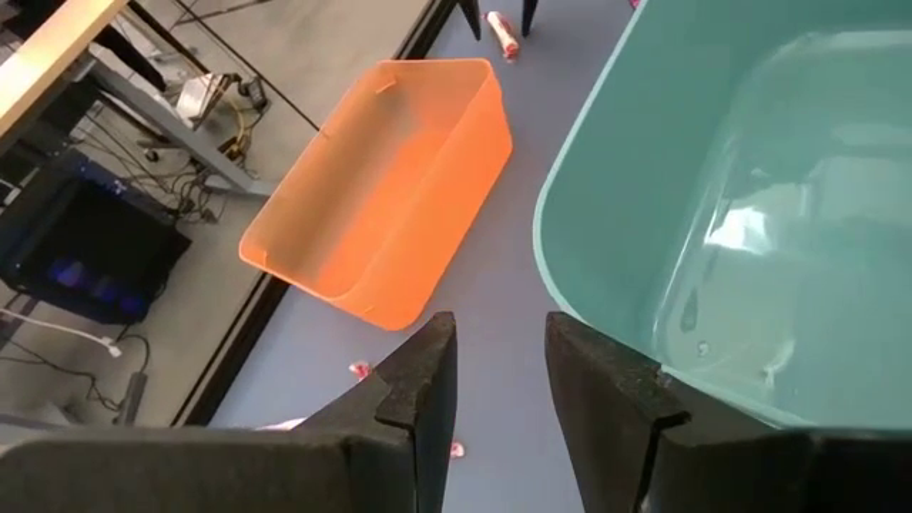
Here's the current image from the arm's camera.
What's the distance between the gripper's fingertips and the orange bin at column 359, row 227, in inches? No need to be exact. Answer: 11 inches from the fingertips.
